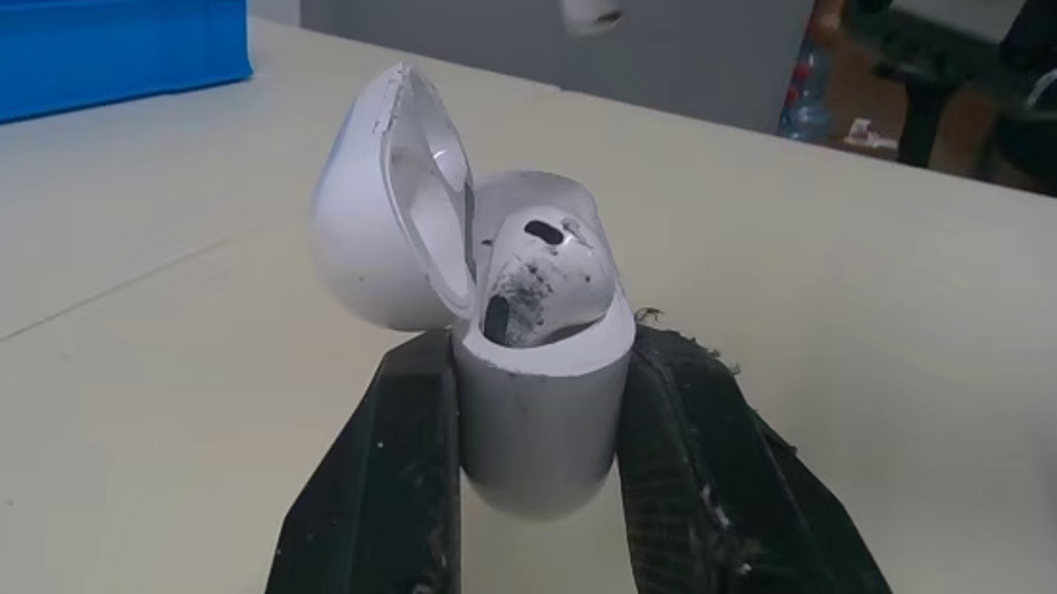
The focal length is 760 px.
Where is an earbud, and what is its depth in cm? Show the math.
Pixel: (548, 285)
Endpoints: (487, 276), (615, 276)
Apparent span = 615 - 487 = 128 px
True span ≈ 1.4 cm
Depth = focal length · true span / apparent span = 760 · 1.4 / 128 = 8.3 cm
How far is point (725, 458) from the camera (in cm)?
6.5
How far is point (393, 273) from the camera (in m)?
0.075
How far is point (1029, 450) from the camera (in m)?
0.247
